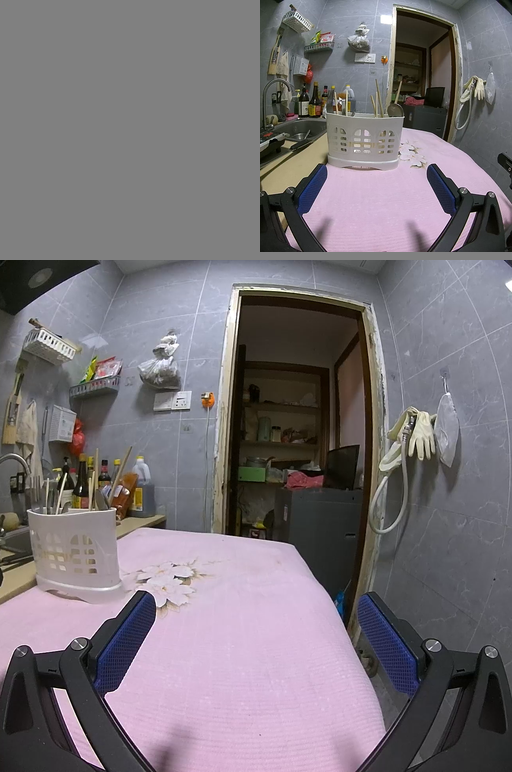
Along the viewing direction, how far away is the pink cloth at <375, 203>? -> 16.2 cm
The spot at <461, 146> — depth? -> 107.0 cm
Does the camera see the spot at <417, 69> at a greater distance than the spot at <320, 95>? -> Yes
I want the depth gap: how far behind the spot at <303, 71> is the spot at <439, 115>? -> 73.9 cm
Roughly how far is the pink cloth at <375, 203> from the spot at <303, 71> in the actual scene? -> 98.2 cm
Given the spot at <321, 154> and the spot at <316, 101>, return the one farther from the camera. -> The spot at <316, 101>
